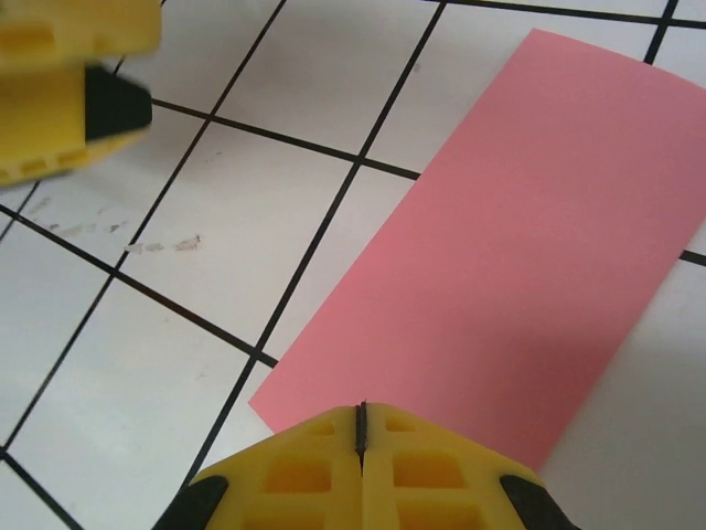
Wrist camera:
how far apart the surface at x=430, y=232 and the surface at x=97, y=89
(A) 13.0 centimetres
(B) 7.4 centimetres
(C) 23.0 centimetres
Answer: (A)
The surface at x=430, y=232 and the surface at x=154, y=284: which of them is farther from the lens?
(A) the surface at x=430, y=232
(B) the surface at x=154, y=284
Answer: (B)
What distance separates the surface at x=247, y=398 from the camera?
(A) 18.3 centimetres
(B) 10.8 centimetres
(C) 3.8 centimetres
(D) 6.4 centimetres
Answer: (A)
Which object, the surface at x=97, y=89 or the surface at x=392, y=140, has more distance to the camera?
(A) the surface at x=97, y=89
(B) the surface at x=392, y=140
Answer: (B)
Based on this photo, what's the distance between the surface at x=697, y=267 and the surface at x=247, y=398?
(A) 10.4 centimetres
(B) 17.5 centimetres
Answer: (B)
